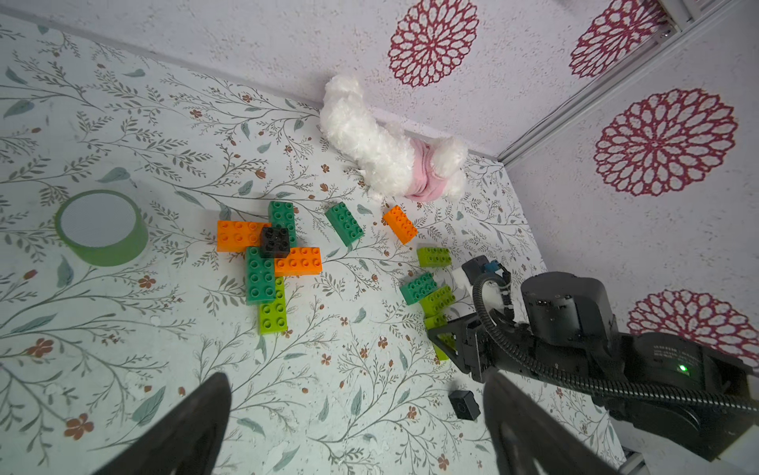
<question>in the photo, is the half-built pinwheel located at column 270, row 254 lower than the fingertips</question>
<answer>No</answer>
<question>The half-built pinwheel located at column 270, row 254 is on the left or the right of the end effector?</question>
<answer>Left</answer>
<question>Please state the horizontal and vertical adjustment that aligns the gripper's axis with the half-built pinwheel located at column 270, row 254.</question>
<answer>Left: 111 millimetres and down: 80 millimetres</answer>
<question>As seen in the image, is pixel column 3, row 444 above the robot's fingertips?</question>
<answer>No</answer>
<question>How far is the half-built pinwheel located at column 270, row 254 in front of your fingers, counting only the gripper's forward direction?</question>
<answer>219 millimetres</answer>
